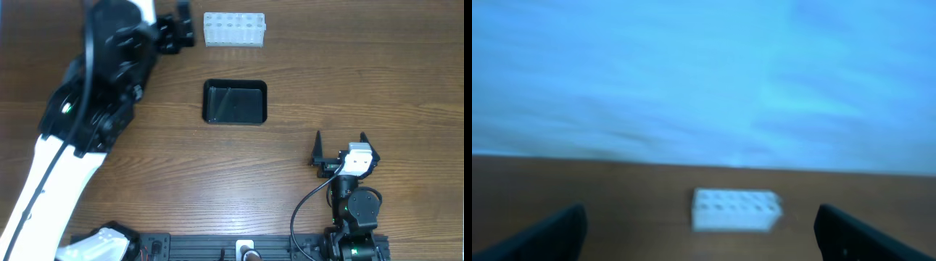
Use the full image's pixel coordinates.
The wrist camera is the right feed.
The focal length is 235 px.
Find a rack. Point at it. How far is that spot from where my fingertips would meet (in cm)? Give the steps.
Where the fingertips would meet: at (699, 218), depth ≈ 9.7 cm
Rack: at (736, 210), depth ≈ 49.0 cm
Forward = object depth - fingertip depth = 49.0 - 9.7 = 39.3 cm
Right of the fingertips ≈ 7.7 cm
Down from the fingertips ≈ 13.0 cm
Total distance = √(forward² + right² + down²) = √(39.3² + 7.7² + 13.0²) = 42.1 cm
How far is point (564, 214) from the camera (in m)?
0.083
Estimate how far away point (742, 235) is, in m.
0.538
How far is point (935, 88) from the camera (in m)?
0.518
